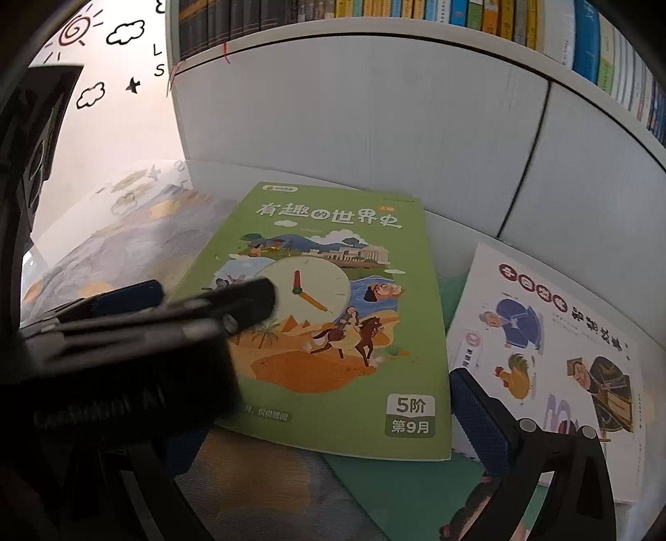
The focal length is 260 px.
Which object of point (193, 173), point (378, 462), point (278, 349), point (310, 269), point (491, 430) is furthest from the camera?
point (193, 173)

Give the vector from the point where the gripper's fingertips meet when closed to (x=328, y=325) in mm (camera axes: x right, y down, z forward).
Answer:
(-6, -17, 4)

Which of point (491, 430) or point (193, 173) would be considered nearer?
point (491, 430)

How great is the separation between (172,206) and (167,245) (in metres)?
0.082

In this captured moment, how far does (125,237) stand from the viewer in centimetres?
21.0

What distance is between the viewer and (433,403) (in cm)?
10.3

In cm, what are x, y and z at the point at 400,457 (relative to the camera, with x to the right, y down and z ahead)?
(2.6, 7.1, 8.8)

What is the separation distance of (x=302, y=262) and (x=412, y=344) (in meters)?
0.086

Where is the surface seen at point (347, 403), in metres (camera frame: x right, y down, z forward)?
(0.005, 0.051, 0.106)

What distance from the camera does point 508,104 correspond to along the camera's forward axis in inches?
5.10

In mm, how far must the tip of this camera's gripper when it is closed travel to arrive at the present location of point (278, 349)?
31

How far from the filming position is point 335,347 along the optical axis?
0.125 metres

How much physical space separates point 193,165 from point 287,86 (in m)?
0.219

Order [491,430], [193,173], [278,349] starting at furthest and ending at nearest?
[193,173] → [278,349] → [491,430]

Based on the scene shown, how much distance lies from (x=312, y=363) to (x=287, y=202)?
0.152m

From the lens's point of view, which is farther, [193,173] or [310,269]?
[193,173]

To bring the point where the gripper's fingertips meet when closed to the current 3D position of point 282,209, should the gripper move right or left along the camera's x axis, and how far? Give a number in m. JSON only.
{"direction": "left", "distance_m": 0.047}

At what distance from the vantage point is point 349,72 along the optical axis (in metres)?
0.170

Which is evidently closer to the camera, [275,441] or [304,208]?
[275,441]

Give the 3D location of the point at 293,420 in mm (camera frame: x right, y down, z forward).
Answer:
(-19, 57, 100)

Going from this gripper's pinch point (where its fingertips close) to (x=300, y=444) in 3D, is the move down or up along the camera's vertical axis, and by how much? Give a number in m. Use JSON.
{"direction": "down", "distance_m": 0.029}

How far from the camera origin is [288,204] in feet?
0.702

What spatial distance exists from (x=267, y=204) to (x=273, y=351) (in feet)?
0.467

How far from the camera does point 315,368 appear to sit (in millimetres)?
117

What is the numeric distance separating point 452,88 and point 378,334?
0.649ft

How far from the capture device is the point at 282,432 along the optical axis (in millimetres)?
96

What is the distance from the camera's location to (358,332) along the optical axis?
0.131m
